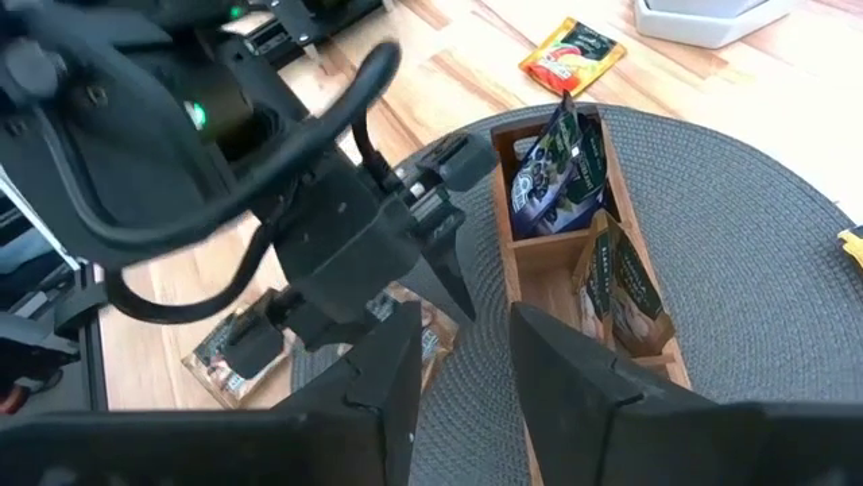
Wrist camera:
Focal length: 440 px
Looking at the image, how far left or right of the fingertips is the white pot at (705, 31)? Measure in cm. Round it.
21 centimetres right.

How far apart are the fingertips and the wooden tray at (541, 258)? Measure in cm. Round it.
17 centimetres.

How far in front of the end effector tip, along its axis, is the white pot at (705, 31)? Measure in cm. Round it.
29 centimetres.

Looking through the gripper camera, what's the vertical distance between the gripper's aim line and the white pot at (705, 31)? Measure in cm. Round it.
9 centimetres up.

What's the depth to the dark packet at (568, 216)? Measure in cm. Round it.
26 centimetres.

How much do the fingers need to go left or right to get in line with the dark packet at (568, 216)? Measure in cm. Round it.
7 centimetres right.

